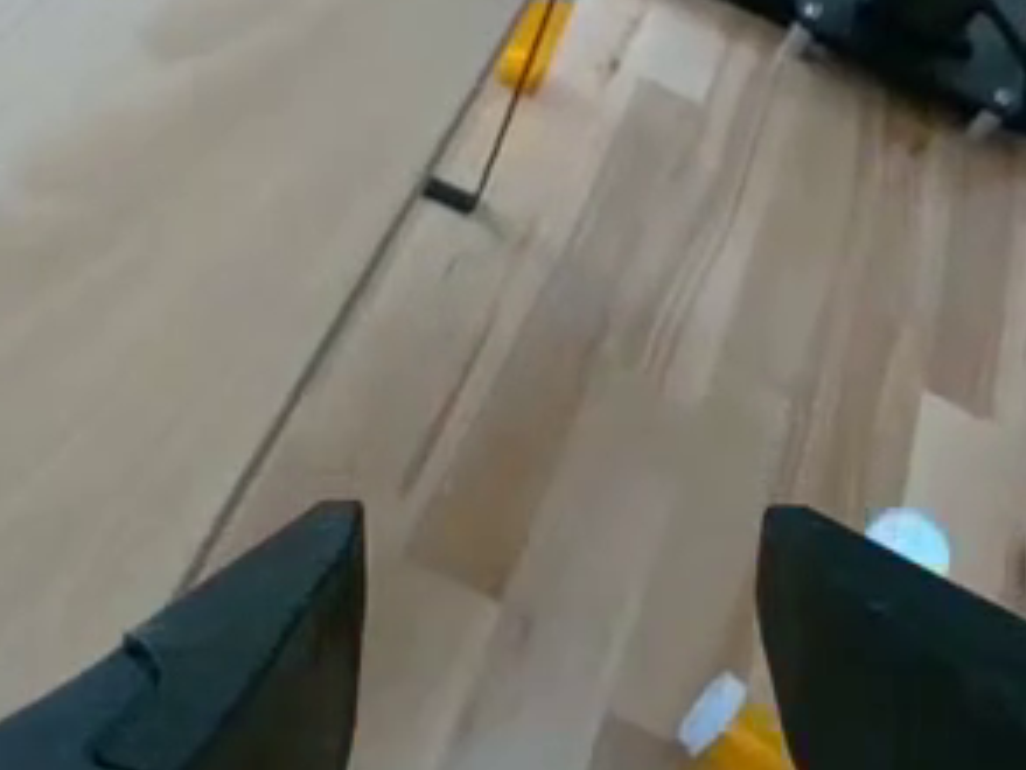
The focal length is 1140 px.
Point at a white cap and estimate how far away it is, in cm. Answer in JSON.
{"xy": [719, 705], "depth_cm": 36.3}
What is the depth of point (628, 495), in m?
0.420
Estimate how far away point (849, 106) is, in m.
0.584
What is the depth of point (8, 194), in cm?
25.0
